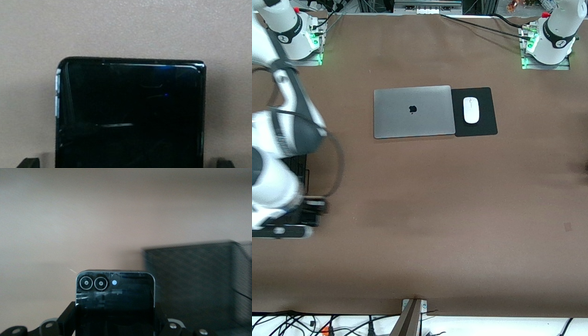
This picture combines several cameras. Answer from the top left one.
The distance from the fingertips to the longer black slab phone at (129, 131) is 3.6 centimetres.
